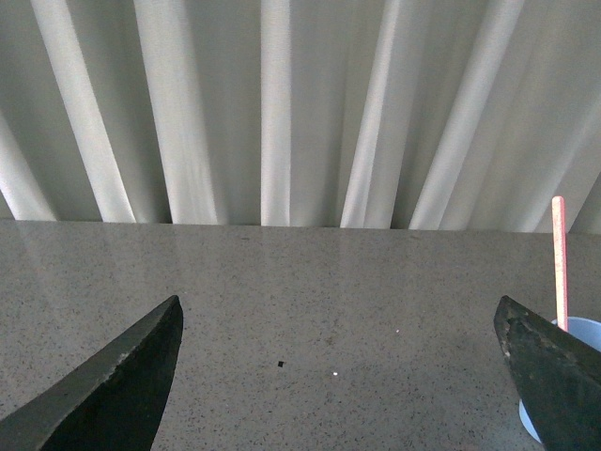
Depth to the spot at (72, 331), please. Depth: 17.3 inches.
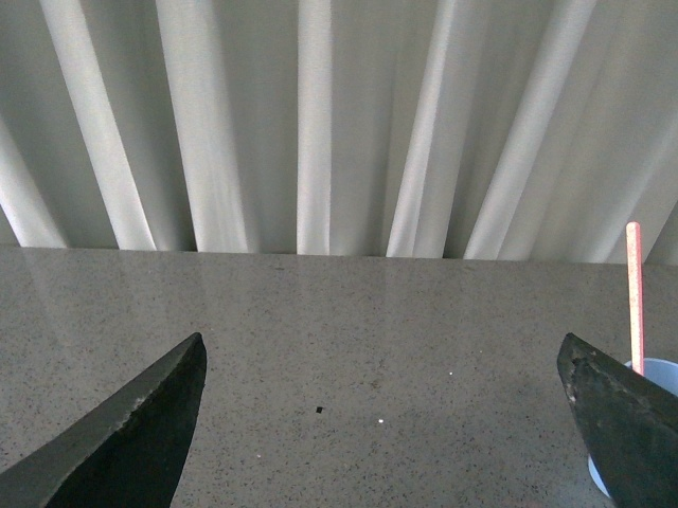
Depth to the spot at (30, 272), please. Depth: 23.5 inches.
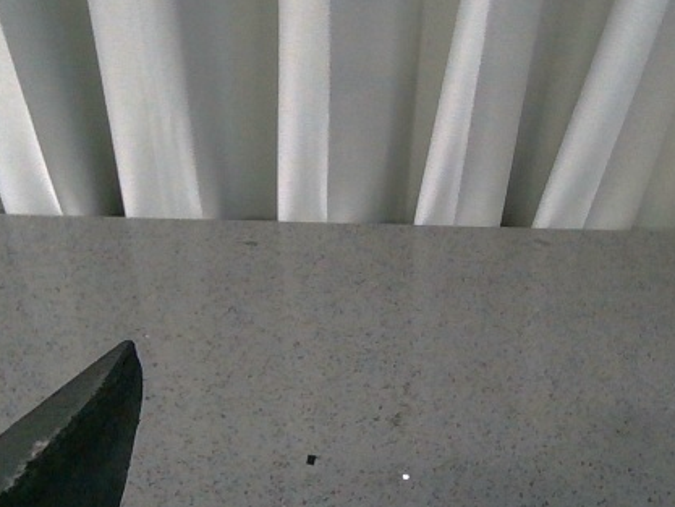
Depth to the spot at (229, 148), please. Depth: 24.9 inches.
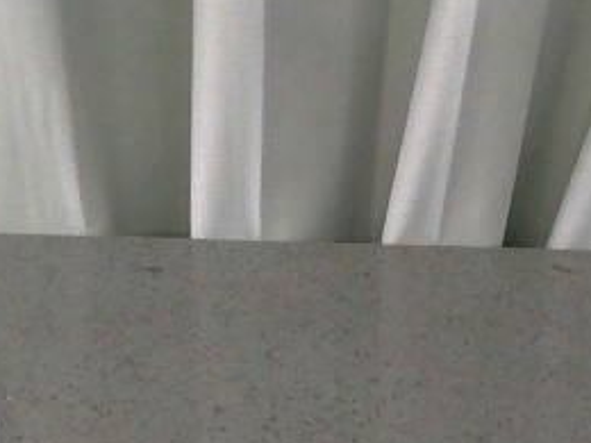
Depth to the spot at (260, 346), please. Depth: 21.7 inches.
